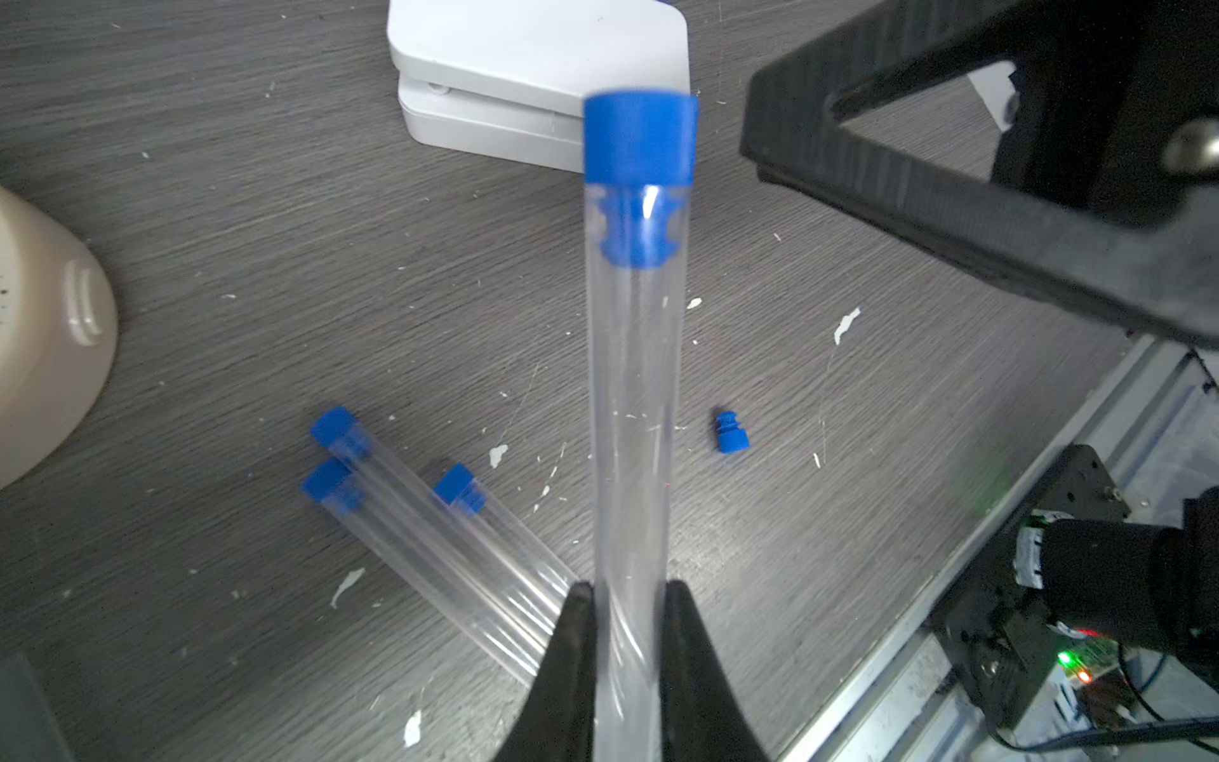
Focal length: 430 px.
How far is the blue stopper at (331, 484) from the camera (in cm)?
16.6
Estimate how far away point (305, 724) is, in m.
0.162
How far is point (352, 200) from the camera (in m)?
0.209
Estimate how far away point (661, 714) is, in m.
0.071
